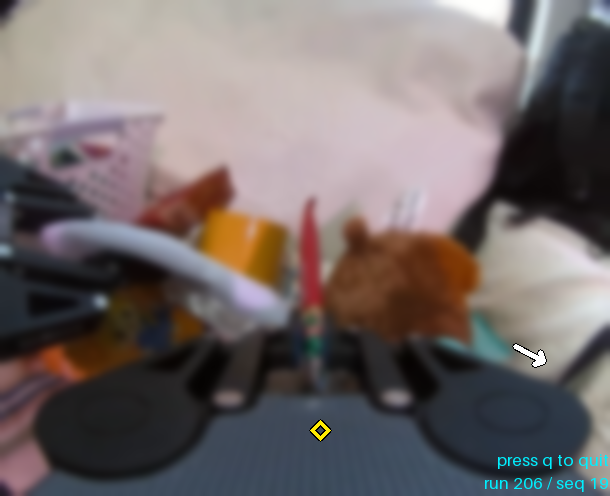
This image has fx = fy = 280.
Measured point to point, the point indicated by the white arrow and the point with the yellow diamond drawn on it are 19.0 centimeters apart.
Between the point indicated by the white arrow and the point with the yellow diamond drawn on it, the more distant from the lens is the point indicated by the white arrow.
